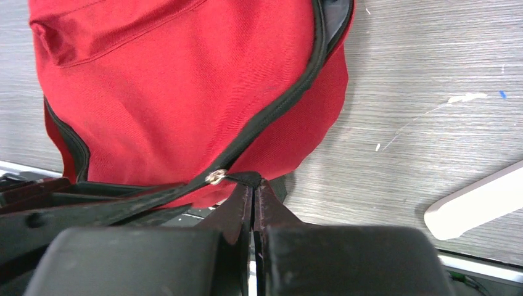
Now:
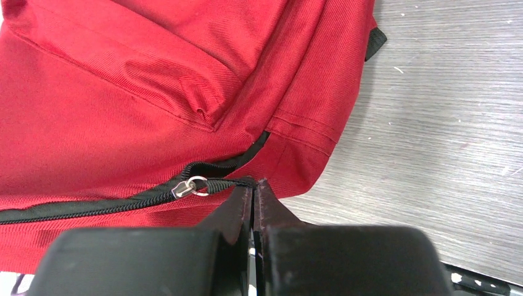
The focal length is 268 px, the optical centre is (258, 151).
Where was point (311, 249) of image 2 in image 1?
on the gripper
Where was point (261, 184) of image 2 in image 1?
on the gripper
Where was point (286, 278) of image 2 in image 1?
on the gripper
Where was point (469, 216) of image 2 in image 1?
[358, 188]
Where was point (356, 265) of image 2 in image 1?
on the gripper
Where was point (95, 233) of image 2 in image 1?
on the gripper
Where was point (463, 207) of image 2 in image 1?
[353, 180]
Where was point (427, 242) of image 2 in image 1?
on the gripper
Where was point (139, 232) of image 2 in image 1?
on the gripper
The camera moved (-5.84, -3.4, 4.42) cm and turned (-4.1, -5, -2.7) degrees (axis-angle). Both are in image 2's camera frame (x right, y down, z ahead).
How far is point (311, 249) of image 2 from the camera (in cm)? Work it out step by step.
In image 1: it moves with the camera, so can't triangulate
Depth by eye ~ 3.3 cm
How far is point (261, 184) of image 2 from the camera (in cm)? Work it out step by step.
In image 1: it moves with the camera, so can't triangulate
Depth by eye ~ 13.1 cm
